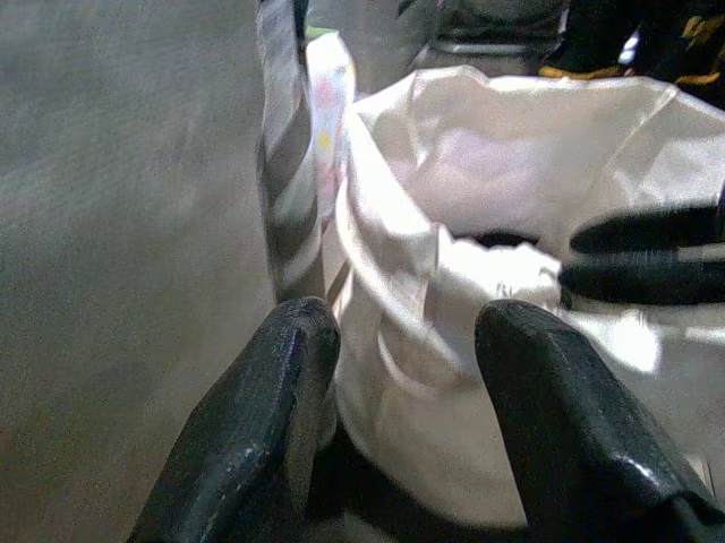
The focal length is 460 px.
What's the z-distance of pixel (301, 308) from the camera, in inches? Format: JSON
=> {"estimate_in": 3.8}
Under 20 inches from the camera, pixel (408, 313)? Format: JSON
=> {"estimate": true}
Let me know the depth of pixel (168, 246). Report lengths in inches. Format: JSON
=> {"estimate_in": 4.9}
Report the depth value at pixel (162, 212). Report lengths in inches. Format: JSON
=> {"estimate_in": 4.7}
